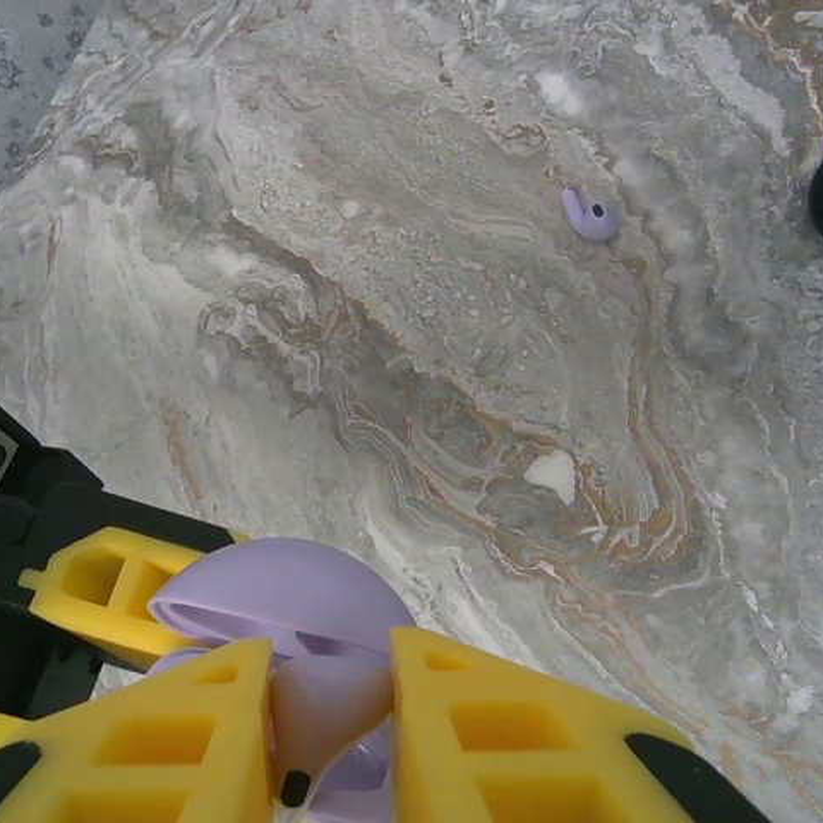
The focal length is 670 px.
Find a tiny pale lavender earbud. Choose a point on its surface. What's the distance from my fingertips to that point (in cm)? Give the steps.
Where the fingertips would meet: at (330, 665), depth ≈ 9.3 cm
Tiny pale lavender earbud: at (592, 223), depth ≈ 27.6 cm
Ahead = object depth − fingertip depth = 27.6 − 9.3 = 18.3 cm
Right of the fingertips ≈ 11.0 cm
Down from the fingertips ≈ -11.3 cm
Total distance = √(ahead² + right² + down²) = √(18.3² + 11.0² + (-11.3)²) = 24.2 cm
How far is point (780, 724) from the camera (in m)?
0.209
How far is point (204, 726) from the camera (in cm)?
6.9
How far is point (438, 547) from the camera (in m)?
0.284
